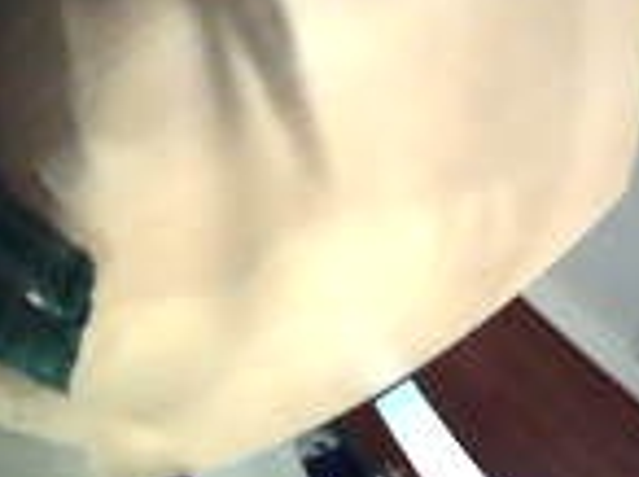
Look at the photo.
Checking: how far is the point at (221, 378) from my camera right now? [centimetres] 13.1
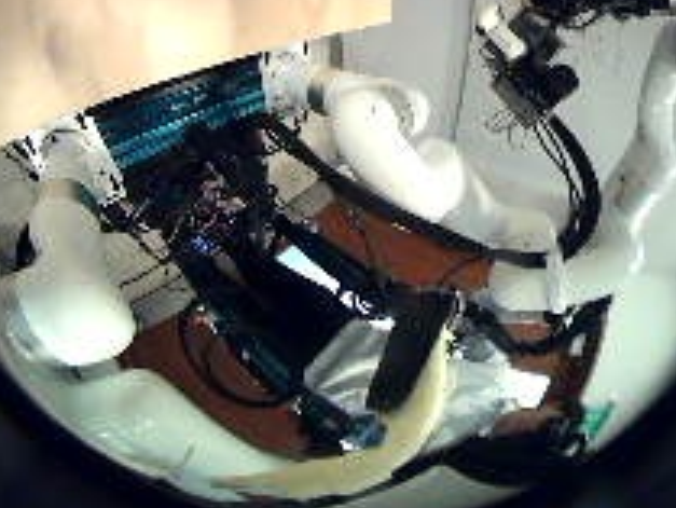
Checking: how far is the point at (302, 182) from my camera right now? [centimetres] 177.4
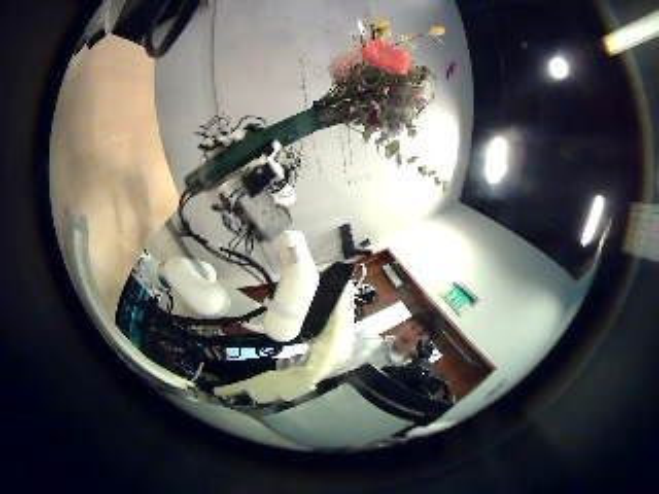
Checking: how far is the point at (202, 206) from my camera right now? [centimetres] 100.1
